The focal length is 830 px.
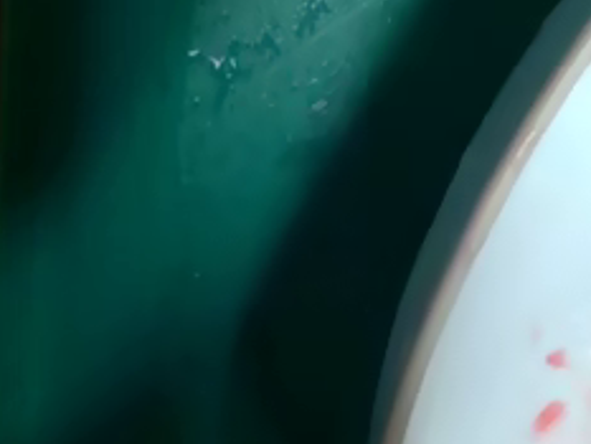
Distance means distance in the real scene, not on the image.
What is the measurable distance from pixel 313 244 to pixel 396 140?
0.01 m

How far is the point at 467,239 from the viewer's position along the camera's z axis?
82 millimetres

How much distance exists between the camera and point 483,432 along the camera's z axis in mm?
91

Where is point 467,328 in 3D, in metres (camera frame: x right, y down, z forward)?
(0.018, 0.011, 0.085)

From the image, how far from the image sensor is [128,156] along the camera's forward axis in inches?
2.97

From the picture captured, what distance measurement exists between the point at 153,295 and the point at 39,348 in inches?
0.49

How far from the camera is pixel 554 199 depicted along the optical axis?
0.08 m

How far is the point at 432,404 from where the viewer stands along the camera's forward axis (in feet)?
0.29

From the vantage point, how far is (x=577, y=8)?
0.250ft

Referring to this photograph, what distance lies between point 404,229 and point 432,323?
0.034 ft

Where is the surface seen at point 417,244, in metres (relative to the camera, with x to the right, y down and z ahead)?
(0.012, 0.002, 0.083)

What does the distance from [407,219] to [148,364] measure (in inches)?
1.18

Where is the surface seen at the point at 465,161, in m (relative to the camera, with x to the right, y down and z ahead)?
(0.017, -0.006, 0.080)

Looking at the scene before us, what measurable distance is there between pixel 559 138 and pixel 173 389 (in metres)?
0.05

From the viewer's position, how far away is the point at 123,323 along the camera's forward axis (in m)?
0.08

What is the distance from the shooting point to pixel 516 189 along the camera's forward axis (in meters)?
0.08

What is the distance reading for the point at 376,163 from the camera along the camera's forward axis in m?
0.08

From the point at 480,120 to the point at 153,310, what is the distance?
0.120 ft
